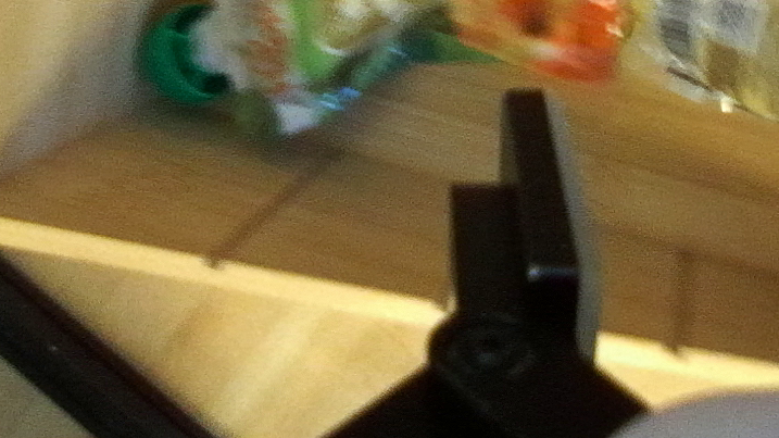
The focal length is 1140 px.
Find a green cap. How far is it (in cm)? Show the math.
Pixel: (174, 73)
Edges: (169, 12), (192, 105)
Size in the image = √((192 − 169)² + (105 − 12)²) = 96 px
Actual size ≈ 3.1 cm
Distance = focal length × actual size ÷ size in the image = 1140 × 3.1 ÷ 96 = 36.8 cm
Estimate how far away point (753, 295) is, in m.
0.341
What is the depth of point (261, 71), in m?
0.350
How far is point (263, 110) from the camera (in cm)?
35.6
